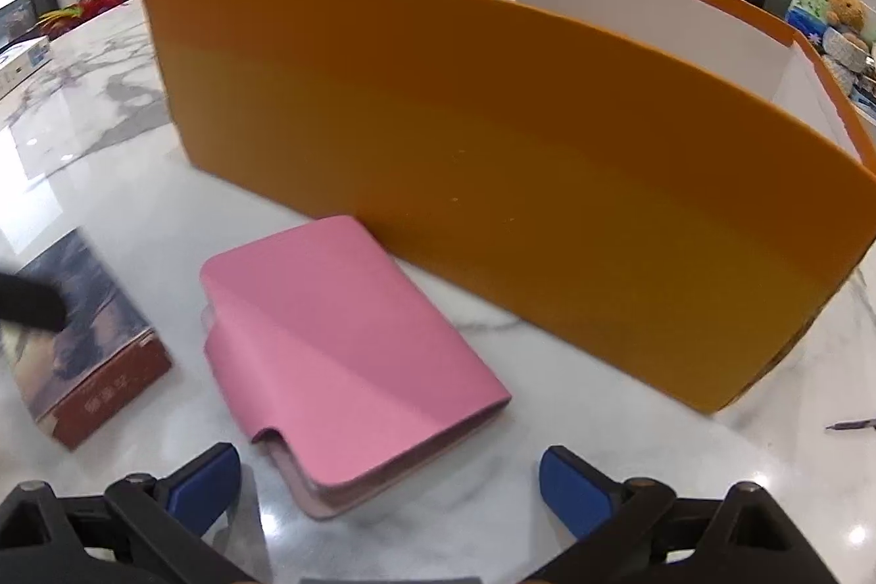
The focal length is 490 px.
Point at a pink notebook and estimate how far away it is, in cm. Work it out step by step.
Location: (348, 345)
Opposite edges: (238, 425), (417, 287)
Apparent size = √((417 - 238)² + (425 - 287)²) = 226 px
True size ≈ 7.5 cm
Depth = focal length × true size / apparent size = 490 × 7.5 / 226 = 16.3 cm
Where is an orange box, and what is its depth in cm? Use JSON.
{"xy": [499, 169], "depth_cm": 13.7}
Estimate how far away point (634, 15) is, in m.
0.229
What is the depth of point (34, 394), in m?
0.138
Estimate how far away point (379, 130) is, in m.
0.152
